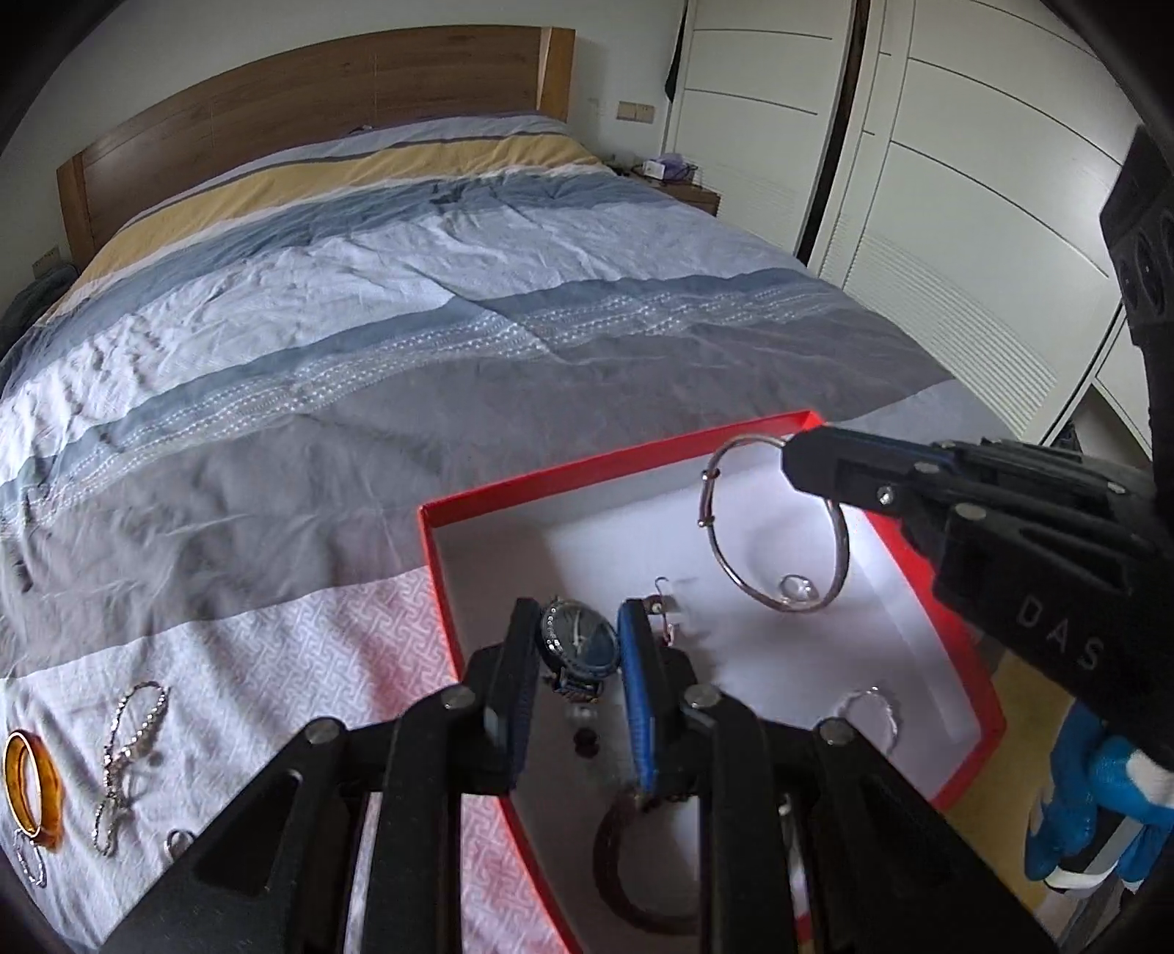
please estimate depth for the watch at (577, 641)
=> 10.5 cm from the camera.
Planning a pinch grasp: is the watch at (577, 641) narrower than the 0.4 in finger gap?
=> nope
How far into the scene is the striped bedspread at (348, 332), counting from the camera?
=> It's roughly 32.7 cm from the lens.
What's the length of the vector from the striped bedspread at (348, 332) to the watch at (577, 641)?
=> 34.2 cm or so.
